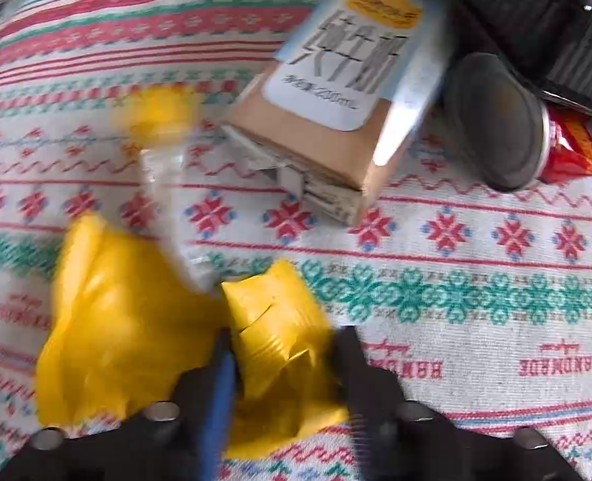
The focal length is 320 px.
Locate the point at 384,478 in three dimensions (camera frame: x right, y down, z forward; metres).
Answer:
(0.018, 0.048, 0.062)

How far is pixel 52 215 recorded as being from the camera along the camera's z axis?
0.135 m

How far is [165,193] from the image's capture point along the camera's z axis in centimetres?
13.1

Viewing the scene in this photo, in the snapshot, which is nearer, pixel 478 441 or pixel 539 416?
pixel 478 441

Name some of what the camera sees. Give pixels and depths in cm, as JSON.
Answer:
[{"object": "yellow wrapper", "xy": [121, 326], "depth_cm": 11.5}]

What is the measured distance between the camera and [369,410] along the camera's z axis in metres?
0.078

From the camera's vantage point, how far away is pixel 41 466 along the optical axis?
5.1 cm

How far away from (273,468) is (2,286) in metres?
0.140

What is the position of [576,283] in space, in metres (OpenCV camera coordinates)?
(0.116, 0.019, 0.120)

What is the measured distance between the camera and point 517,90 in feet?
0.300

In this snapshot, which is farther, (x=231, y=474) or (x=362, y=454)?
(x=231, y=474)

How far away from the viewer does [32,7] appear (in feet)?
0.579

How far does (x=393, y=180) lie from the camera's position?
0.134 meters

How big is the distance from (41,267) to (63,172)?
1.74 inches

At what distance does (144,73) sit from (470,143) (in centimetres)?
14.6

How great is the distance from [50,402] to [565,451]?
0.197 m

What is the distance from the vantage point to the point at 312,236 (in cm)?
13.0

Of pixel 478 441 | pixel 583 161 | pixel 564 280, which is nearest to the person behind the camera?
pixel 478 441
